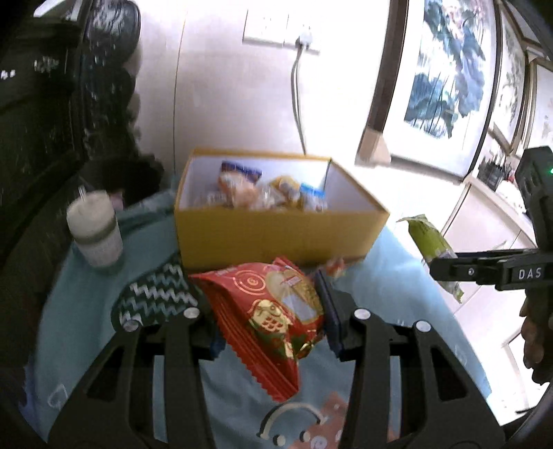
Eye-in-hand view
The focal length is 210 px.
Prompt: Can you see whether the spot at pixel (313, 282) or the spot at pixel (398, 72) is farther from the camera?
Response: The spot at pixel (398, 72), by depth.

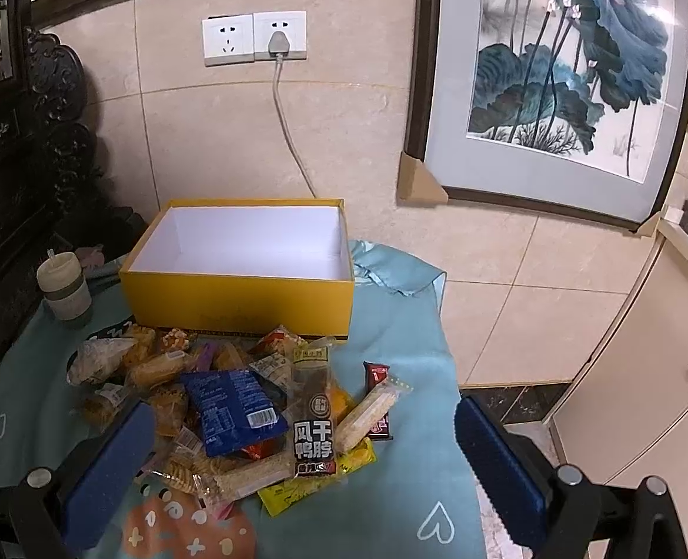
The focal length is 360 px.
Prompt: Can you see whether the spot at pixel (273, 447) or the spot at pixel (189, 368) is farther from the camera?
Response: The spot at pixel (189, 368), by depth.

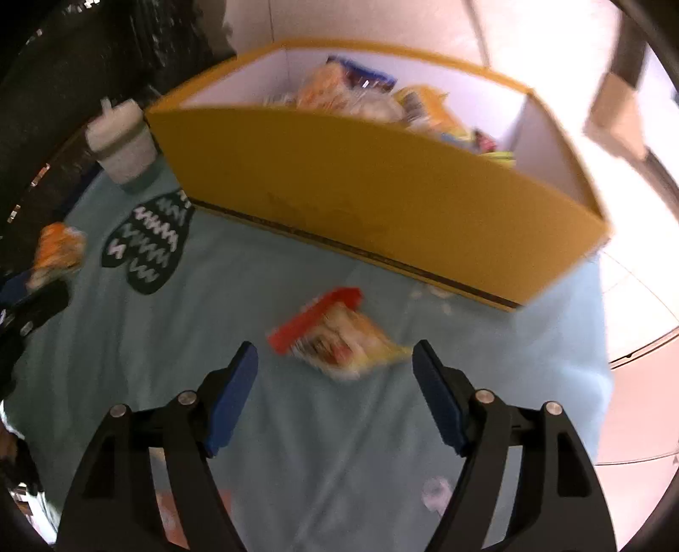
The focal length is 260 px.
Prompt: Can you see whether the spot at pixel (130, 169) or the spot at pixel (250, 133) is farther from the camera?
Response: The spot at pixel (130, 169), by depth.

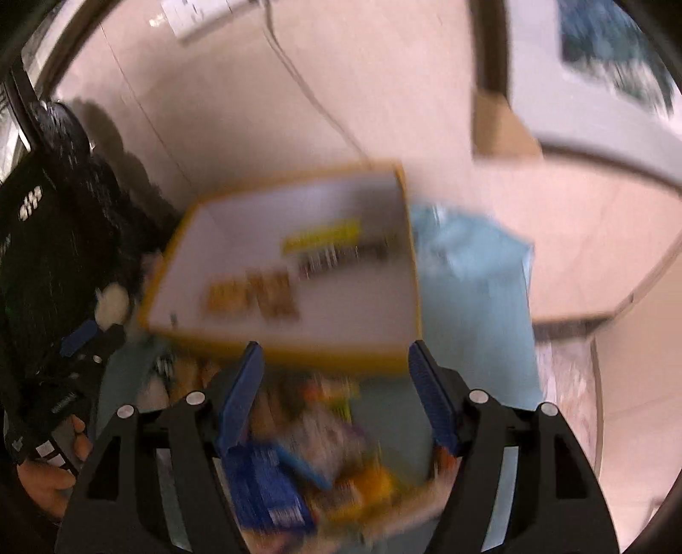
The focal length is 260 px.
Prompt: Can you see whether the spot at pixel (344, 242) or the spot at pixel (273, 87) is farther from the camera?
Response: The spot at pixel (344, 242), by depth.

